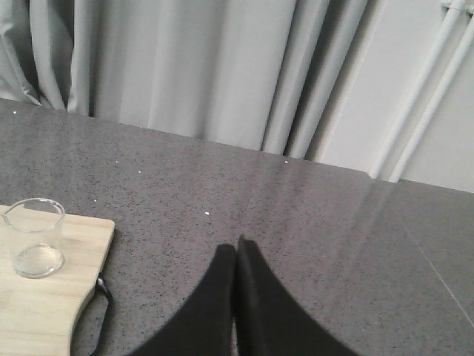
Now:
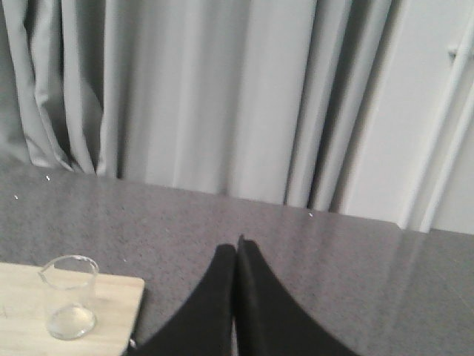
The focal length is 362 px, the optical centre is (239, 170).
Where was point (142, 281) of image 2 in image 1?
[112, 222]
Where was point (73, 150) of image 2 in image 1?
[42, 85]
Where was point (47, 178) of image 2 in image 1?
[14, 112]
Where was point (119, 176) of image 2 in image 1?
[91, 114]
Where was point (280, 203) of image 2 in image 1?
[257, 149]
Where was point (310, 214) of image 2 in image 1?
[286, 161]
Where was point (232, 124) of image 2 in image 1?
[210, 65]
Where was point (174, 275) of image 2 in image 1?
[145, 217]
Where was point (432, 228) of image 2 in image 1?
[401, 179]
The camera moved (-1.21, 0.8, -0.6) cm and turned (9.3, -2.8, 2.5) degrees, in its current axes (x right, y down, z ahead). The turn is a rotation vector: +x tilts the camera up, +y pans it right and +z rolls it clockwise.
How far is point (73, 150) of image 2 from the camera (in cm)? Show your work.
In image 1: (42, 85)
Lens distortion: small
With the camera's turn undone = (42, 85) rotated by (-9.3, 2.8, -2.5) degrees = (66, 154)
Parallax in x = 66 - 73 = -7 px, too small to triangulate
Estimated depth ~ 71.2 cm
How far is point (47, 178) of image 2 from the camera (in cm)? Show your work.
In image 1: (14, 112)
Lens distortion: small
With the camera's turn undone = (14, 112) rotated by (-9.3, 2.8, -2.5) degrees = (39, 181)
Parallax in x = 39 - 47 = -8 px, too small to triangulate
Estimated depth ~ 68.4 cm
